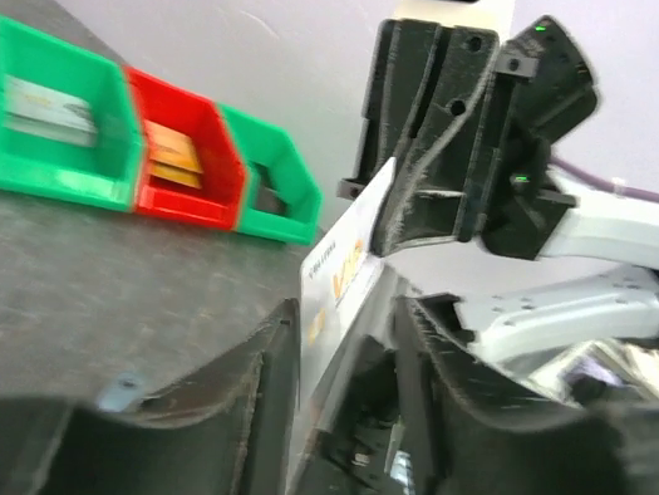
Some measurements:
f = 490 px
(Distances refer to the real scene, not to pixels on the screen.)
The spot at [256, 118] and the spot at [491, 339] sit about 17.2 inches from each other.
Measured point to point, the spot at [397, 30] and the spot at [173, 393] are 8.1 inches apart.
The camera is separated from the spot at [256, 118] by 27.1 inches.
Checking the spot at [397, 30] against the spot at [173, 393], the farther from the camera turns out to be the spot at [397, 30].
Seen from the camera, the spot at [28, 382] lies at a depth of 13.6 inches.
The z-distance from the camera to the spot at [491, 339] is 17.6 inches.
